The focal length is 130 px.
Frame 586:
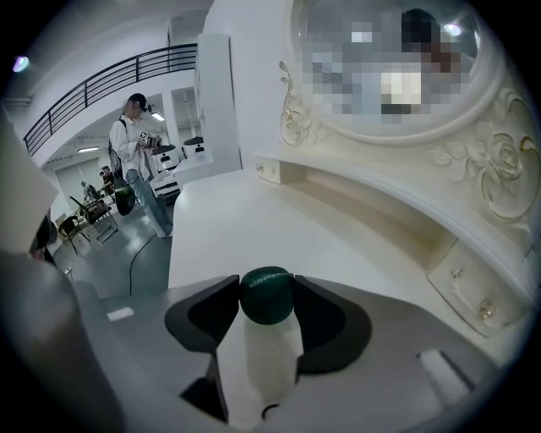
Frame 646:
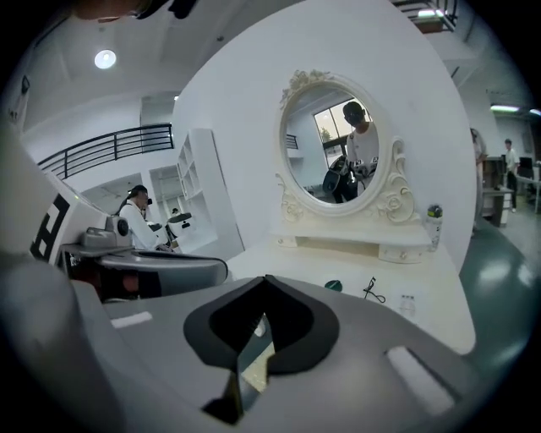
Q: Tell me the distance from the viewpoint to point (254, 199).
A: 101.0 cm.
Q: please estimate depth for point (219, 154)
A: 120.4 cm.
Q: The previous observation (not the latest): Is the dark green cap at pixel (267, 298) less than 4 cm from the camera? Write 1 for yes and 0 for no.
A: 0
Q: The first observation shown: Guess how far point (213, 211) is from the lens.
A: 28.0 cm.
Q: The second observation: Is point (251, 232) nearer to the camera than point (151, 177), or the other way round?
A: Point (251, 232).
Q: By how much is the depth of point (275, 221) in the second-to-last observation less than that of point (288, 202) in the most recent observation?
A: 50.9 cm.
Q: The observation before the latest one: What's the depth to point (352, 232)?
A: 18.8 cm.
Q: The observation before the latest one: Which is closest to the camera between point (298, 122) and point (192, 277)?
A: Point (192, 277).
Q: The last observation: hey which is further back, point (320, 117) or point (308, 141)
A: Point (308, 141).
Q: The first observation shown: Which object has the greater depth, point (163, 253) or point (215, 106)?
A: Point (163, 253).
